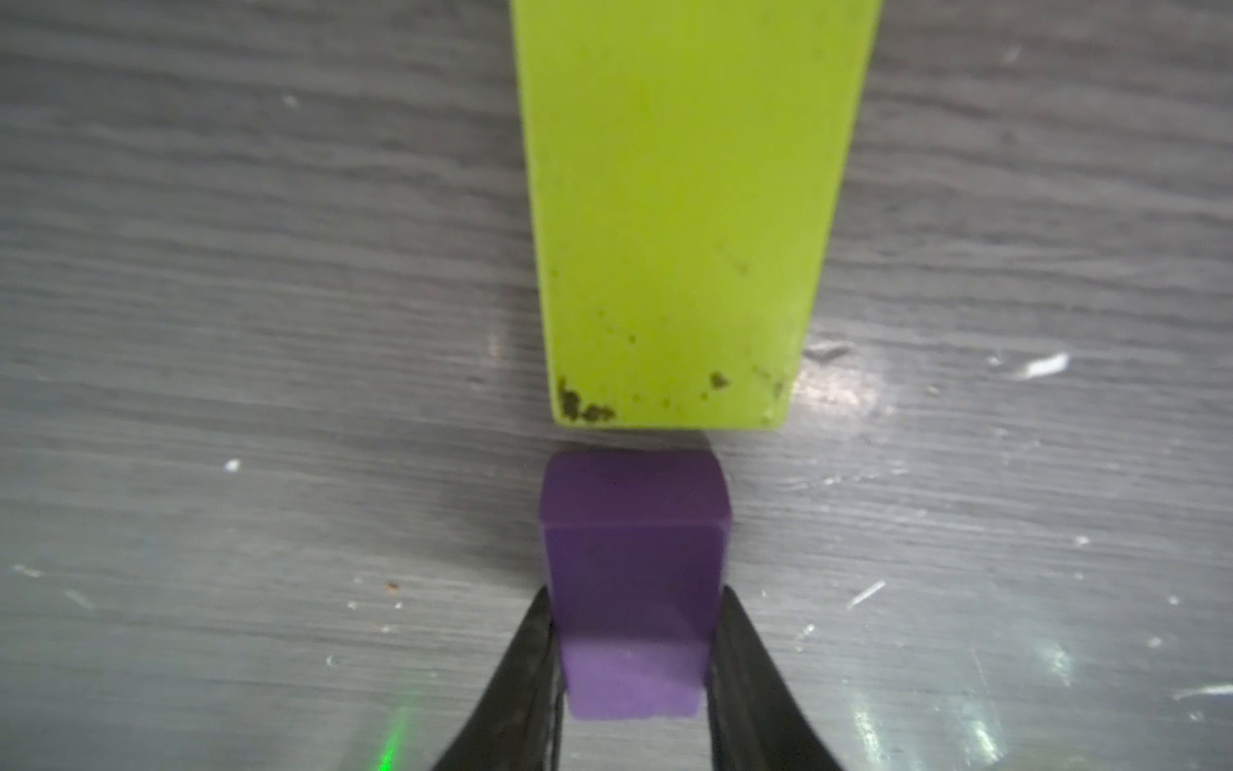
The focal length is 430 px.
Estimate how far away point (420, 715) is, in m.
0.128
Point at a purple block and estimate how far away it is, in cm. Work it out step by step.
Pixel: (644, 635)
Edges: (549, 585), (720, 585)
Size in pixels = 720 − 549 = 171 px
Physical size ≈ 2.9 cm
Depth = focal length × physical size / size in pixels = 430 × 2.9 / 171 = 7.3 cm
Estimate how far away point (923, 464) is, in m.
0.077
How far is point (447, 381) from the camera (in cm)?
6.9
